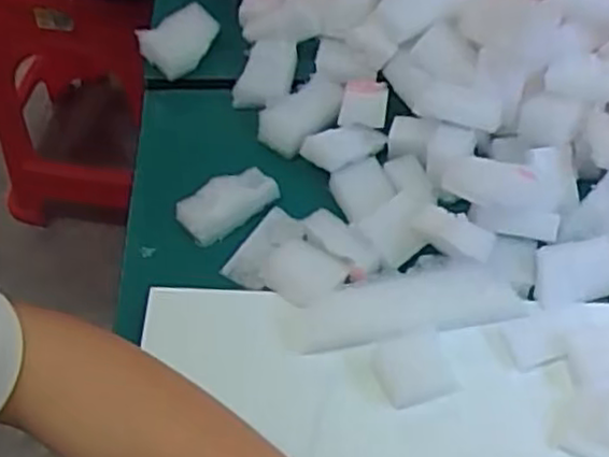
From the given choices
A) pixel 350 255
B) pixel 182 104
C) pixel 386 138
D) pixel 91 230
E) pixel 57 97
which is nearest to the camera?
pixel 350 255

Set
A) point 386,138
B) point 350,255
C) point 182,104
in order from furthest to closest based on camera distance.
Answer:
1. point 182,104
2. point 386,138
3. point 350,255

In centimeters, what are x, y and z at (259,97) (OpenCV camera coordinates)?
(-3.1, -9.0, 53.1)

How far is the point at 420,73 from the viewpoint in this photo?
1.668 ft

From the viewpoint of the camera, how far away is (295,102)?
0.515 m

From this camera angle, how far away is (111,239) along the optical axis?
4.643 feet

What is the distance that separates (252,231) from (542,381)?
0.609 ft

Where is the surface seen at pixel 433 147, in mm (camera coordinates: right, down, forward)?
(79, -50, 477)

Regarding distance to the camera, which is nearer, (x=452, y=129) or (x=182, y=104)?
(x=452, y=129)

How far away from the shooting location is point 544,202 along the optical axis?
1.435 feet

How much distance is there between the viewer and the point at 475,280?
0.420 metres

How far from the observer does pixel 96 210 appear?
4.361 ft

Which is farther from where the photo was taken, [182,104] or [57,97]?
[57,97]

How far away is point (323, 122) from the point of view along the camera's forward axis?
0.507 m

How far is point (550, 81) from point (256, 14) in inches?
8.34

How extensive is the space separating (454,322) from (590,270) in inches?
3.41

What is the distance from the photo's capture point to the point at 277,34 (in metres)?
0.534

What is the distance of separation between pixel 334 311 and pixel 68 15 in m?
0.787

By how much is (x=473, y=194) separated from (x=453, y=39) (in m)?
0.134

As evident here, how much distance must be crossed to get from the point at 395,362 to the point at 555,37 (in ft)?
0.711

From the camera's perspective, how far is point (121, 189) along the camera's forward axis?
126.0cm

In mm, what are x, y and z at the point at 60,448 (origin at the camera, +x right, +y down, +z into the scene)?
(-115, 104, 359)

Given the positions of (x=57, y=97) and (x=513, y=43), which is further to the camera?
(x=57, y=97)
